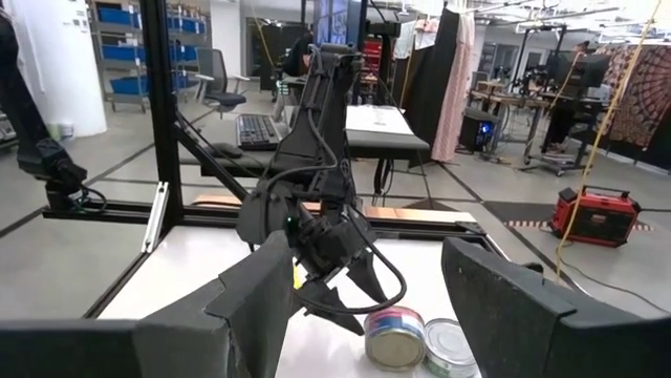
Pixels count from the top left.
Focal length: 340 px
tool tip to the silver lid at (448, 347), in tool frame
1. left by 14.2 cm / up by 31.8 cm / forward by 27.3 cm 2. right by 14.2 cm / up by 31.8 cm / forward by 27.3 cm 3. right by 14.2 cm / down by 31.8 cm / forward by 27.3 cm 4. left by 14.2 cm / down by 31.8 cm / forward by 27.3 cm
-> 3
distance gripper fingertips→the tin at (394, 324)?
1. 72.3 cm 2. 38.4 cm
-> 2
